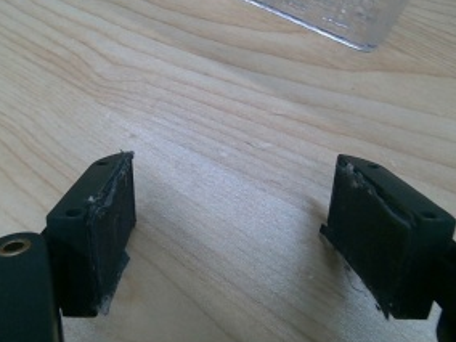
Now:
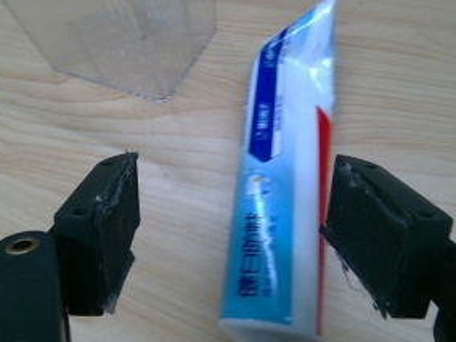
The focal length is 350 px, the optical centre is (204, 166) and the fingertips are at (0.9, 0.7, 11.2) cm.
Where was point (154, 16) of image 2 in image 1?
out of view
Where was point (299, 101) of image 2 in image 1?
out of view
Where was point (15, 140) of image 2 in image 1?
[126, 60]
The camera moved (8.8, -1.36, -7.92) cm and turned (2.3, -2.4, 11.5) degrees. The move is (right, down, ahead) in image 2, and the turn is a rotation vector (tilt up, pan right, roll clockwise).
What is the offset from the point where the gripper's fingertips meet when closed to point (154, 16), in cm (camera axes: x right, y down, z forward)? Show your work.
Match in image 1: out of view, so can't triangulate
Estimated depth ≈ 17.5 cm
Right of the camera = (x - centre x) × depth / focal length = (154 - 204) × 17.5 / 350 = -2.5 cm
Down from the camera = (y - centre y) × depth / focal length = (16 - 166) × 17.5 / 350 = -7.5 cm
Offset = (right, down, depth) - fingertips = (-2.5, -7.5, 17.5) - (0.9, 0.7, 11.2) = (-3.4, -8.2, 6.3) cm
Between the fingers? no
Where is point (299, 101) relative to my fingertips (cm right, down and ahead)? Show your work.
Match in image 1: out of view, so can't triangulate
Estimated depth ≈ 16.8 cm
Right of the camera = (x - centre x) × depth / focal length = (299 - 204) × 16.8 / 350 = 4.6 cm
Down from the camera = (y - centre y) × depth / focal length = (101 - 166) × 16.8 / 350 = -3.1 cm
Offset = (right, down, depth) - fingertips = (4.6, -3.1, 16.8) - (0.9, 0.7, 11.2) = (3.7, -3.8, 5.6) cm
Between the fingers? no
